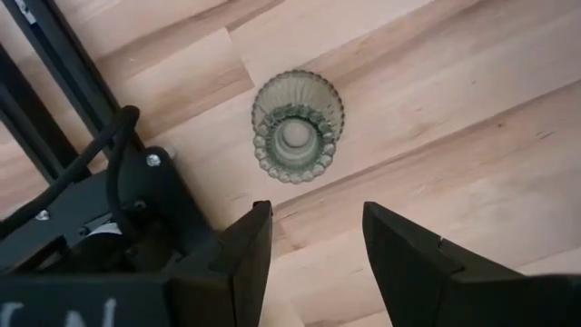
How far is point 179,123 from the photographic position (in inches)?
8.98

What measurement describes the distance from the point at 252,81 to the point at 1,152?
0.21m

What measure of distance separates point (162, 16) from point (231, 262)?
0.20m

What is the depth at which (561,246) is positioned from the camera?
25.0cm

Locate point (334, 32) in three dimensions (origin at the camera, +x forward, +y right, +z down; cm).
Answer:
(20.5, 2.9, -9.4)

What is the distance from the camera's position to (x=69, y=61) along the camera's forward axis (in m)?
0.20

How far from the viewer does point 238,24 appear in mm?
206

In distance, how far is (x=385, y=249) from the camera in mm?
86

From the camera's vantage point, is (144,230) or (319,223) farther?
(319,223)

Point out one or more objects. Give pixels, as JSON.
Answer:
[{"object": "greenish glass holder", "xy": [298, 125]}]

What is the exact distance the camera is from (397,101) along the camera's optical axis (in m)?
0.22

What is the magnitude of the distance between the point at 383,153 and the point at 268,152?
0.400 ft

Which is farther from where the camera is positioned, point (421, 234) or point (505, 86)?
point (505, 86)

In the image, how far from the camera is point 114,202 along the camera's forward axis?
19.8cm

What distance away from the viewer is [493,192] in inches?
9.33

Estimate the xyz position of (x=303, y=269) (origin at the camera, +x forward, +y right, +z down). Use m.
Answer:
(0.265, 0.010, 0.093)

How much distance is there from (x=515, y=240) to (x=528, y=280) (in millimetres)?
266

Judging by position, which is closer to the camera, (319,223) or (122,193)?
(122,193)
